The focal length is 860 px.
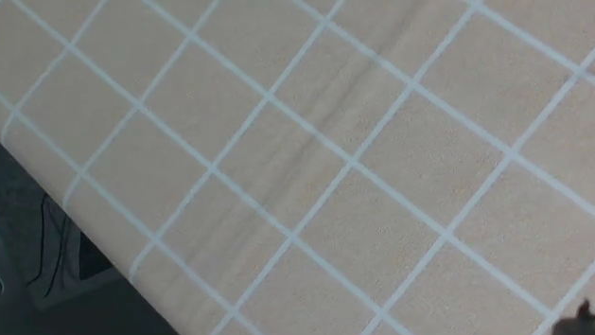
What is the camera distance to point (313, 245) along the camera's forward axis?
0.356m

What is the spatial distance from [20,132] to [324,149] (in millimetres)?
154

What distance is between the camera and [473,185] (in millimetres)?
340

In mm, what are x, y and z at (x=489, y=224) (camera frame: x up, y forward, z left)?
(-22, 336, -74)

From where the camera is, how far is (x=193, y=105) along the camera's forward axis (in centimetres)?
38.4

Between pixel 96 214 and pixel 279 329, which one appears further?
pixel 96 214

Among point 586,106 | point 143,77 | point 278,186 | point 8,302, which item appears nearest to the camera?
point 586,106

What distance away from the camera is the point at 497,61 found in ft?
1.131

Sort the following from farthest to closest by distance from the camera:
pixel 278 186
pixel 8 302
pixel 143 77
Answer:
pixel 8 302 > pixel 143 77 > pixel 278 186

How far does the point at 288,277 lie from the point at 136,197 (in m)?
0.081

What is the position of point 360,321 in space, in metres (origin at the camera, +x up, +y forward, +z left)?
(-0.062, 0.344, -0.025)

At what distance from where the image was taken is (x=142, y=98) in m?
0.392

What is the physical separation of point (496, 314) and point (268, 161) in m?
0.113

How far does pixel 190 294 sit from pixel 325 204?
71 millimetres

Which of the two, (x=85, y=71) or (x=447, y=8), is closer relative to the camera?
(x=447, y=8)

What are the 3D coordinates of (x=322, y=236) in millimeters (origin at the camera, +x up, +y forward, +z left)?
(-28, 355, -10)

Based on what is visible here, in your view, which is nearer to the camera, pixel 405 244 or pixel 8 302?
pixel 405 244

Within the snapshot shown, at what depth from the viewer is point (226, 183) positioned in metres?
0.372

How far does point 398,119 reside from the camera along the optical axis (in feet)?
1.159

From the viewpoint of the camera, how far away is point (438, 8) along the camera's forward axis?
356 mm

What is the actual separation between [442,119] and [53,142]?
18.2cm

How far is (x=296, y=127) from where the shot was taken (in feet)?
1.203
